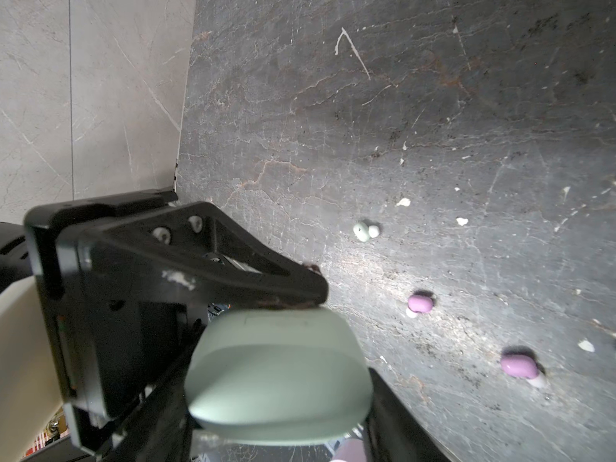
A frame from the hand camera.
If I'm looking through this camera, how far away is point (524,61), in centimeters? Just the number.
21.7
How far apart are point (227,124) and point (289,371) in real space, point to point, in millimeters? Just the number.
441
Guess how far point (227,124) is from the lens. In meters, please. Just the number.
0.436
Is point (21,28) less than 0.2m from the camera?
no
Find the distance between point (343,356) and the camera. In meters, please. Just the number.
0.076
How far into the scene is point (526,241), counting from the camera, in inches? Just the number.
8.9
